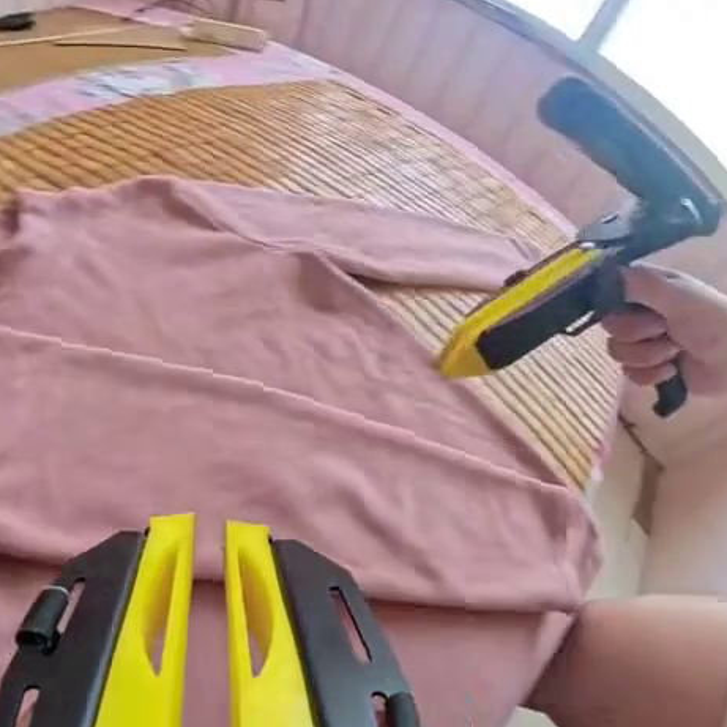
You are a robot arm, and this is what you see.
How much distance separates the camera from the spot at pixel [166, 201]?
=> 0.449 meters
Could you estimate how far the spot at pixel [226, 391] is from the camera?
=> 0.331 meters
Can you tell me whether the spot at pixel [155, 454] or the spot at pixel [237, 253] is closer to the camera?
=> the spot at pixel [155, 454]
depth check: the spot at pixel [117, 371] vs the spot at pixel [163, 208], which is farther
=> the spot at pixel [163, 208]
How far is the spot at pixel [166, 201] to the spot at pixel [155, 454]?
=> 0.305 meters
